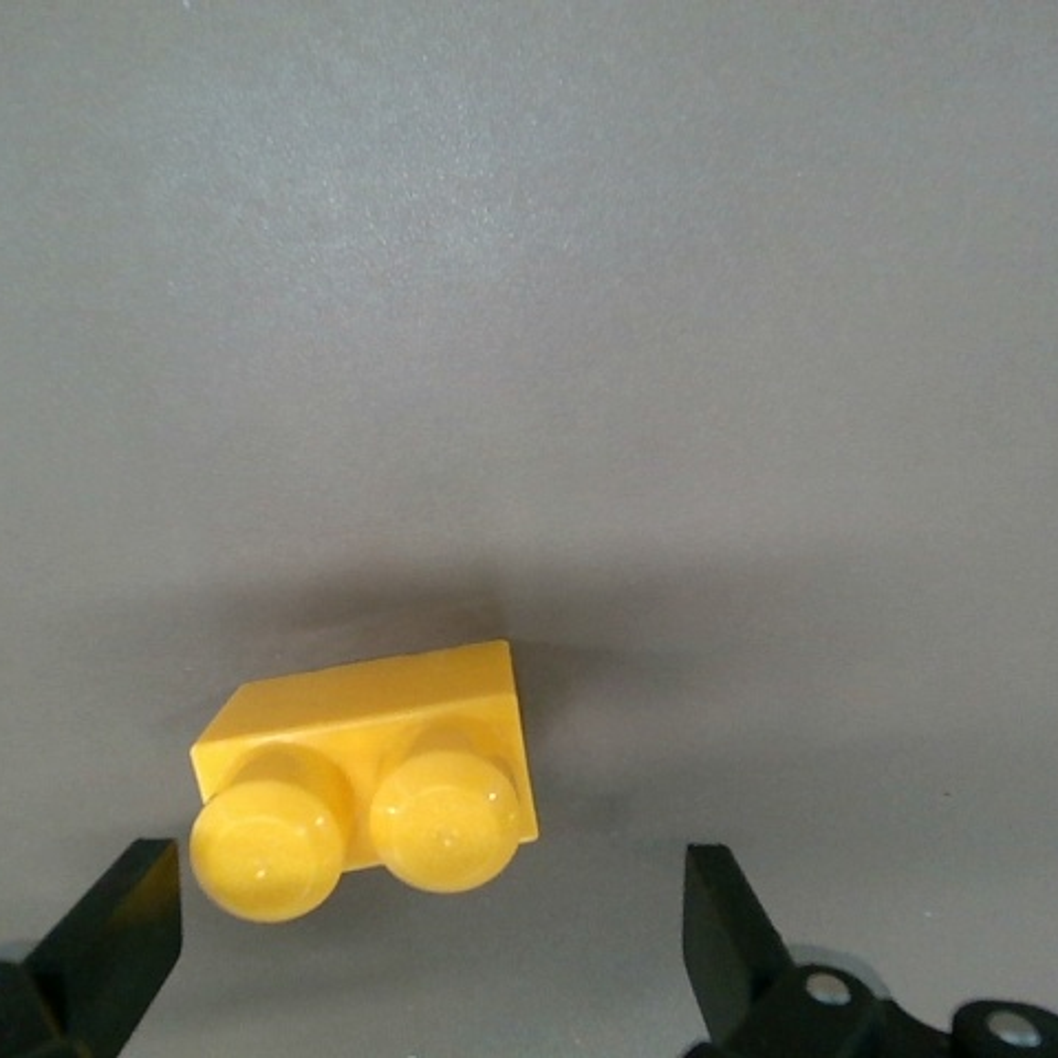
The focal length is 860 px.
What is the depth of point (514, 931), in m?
0.206
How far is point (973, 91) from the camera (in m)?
0.177
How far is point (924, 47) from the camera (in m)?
0.176
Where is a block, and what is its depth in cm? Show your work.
Location: (386, 761)
Edge pixels: (200, 811), (524, 758)
Span in pixels = sqrt((524 - 200)^2 + (811 - 758)^2) = 328 px
Real span: about 5.8 cm
Depth = focal length * real span / span in pixels = 860 * 5.8 / 328 = 15.2 cm
